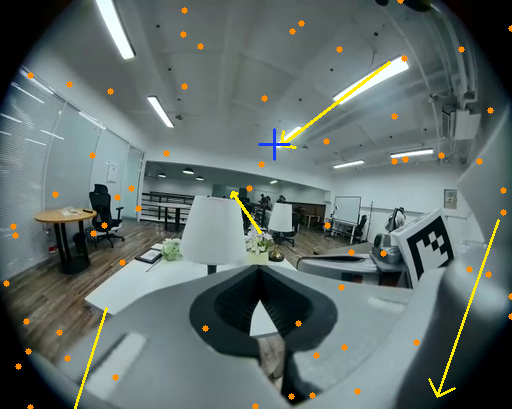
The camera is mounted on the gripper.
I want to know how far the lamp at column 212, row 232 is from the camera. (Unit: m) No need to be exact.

0.3 m.

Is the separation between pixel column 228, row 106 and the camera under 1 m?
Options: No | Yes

No

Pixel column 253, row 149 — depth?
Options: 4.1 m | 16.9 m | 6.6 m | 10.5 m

4.1 m

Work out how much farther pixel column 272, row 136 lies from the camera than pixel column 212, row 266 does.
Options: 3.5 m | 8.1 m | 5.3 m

3.5 m

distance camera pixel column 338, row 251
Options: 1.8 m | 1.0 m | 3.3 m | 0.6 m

1.0 m

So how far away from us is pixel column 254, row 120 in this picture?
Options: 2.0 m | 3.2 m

3.2 m

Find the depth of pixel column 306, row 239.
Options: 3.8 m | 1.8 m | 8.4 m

3.8 m

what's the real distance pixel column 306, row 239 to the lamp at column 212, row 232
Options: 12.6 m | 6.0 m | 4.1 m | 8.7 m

4.1 m

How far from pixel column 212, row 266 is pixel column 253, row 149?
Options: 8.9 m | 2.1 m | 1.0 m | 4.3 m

4.3 m

